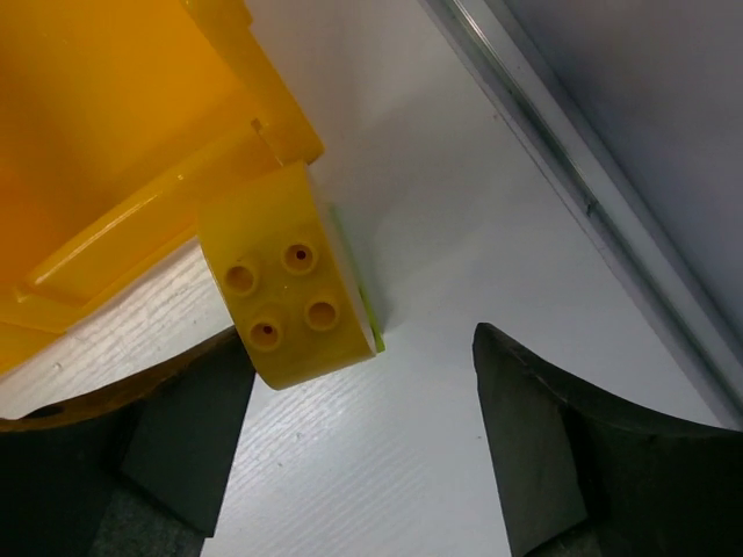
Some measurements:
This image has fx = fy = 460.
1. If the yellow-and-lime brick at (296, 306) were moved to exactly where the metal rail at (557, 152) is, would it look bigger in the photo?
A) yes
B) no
B) no
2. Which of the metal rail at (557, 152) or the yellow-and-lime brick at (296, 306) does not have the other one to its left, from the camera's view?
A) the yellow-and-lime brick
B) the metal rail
A) the yellow-and-lime brick
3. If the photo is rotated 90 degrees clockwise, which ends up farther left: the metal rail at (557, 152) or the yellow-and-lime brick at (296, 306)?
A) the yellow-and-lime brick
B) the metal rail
A) the yellow-and-lime brick
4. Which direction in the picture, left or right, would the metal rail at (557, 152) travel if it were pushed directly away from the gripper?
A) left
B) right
B) right
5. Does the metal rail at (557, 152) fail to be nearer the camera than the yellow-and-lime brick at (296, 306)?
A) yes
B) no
A) yes
